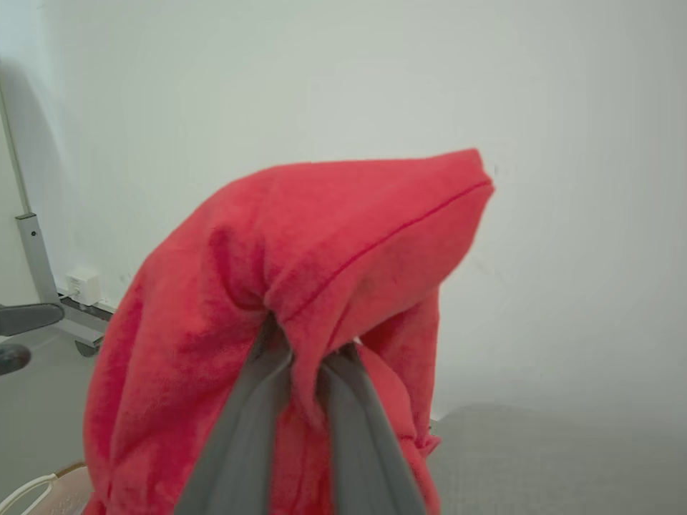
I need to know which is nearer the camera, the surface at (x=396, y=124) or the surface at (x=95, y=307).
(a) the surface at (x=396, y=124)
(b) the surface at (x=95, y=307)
a
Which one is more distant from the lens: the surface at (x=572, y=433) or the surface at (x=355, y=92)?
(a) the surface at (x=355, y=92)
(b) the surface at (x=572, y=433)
a
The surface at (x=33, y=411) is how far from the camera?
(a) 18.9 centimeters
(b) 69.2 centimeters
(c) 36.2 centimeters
b
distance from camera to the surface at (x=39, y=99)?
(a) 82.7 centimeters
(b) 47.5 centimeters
a
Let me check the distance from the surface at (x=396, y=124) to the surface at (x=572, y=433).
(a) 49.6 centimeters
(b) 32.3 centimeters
a
